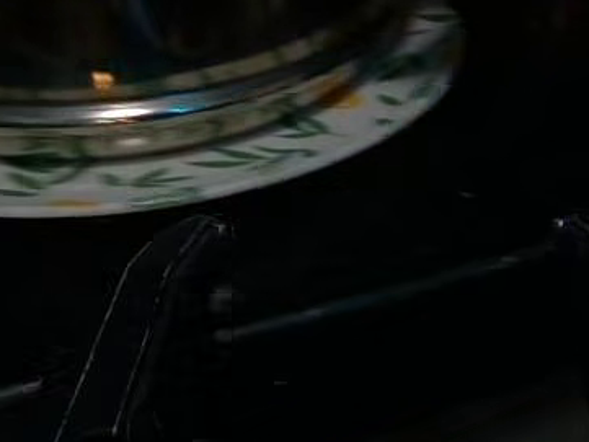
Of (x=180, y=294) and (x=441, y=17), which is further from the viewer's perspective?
(x=441, y=17)

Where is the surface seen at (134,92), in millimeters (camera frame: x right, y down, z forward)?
(-40, -33, 167)

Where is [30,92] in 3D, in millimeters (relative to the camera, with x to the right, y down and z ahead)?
(-65, -32, 165)

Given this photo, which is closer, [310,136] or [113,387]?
[113,387]

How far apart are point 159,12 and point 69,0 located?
0.065 ft

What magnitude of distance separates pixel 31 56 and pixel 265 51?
0.185 ft

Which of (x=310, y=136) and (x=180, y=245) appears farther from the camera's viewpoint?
(x=310, y=136)

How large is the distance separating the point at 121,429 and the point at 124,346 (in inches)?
0.43

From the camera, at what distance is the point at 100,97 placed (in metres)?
0.166

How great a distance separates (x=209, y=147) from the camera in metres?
0.175

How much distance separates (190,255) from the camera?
0.092 m

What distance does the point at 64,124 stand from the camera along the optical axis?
168mm

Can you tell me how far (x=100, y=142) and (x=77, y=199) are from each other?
0.67 inches

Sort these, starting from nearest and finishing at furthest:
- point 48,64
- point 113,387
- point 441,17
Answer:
point 113,387 < point 48,64 < point 441,17

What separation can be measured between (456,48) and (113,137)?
0.387ft

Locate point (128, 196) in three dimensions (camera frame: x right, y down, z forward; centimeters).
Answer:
(-4.0, -0.6, 16.2)

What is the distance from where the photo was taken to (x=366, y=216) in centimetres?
17.1

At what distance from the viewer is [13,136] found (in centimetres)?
17.1

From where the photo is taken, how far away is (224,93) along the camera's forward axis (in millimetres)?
172

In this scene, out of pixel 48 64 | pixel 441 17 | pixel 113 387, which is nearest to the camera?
pixel 113 387

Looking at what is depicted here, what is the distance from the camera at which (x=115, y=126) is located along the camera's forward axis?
168 mm

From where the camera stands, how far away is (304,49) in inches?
7.02
